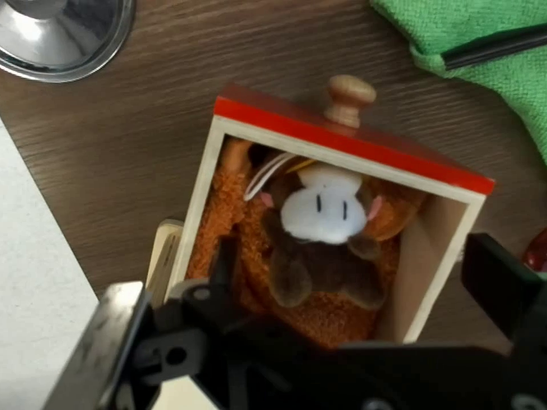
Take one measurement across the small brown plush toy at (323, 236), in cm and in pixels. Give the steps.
Real size: about 4.1 cm
Edge pixels: (269, 239), (366, 235)
Size in the image = sqrt((366 - 269)^2 + (239 - 235)^2) = 97 px
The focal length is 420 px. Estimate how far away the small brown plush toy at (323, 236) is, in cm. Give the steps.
Distance from the camera = focal length * real size / size in the image = 420 * 4.1 / 97 = 17.8 cm
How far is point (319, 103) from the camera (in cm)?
24.4
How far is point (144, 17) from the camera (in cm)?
22.4
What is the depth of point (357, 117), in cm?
19.8
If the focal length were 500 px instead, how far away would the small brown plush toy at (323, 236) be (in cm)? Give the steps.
Distance from the camera = focal length * real size / size in the image = 500 * 4.1 / 97 = 21.1 cm
